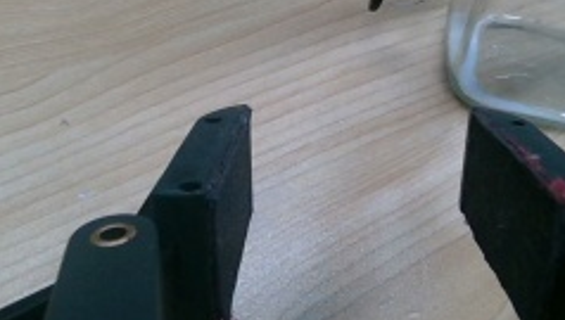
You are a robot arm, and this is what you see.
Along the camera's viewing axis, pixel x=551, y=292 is 7 cm out.
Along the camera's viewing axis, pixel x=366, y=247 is 14 cm out.
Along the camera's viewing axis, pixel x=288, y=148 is 16 cm out.
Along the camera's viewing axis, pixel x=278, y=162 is 16 cm out.
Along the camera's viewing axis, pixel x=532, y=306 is 8 cm out.
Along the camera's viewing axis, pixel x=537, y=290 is 7 cm out.
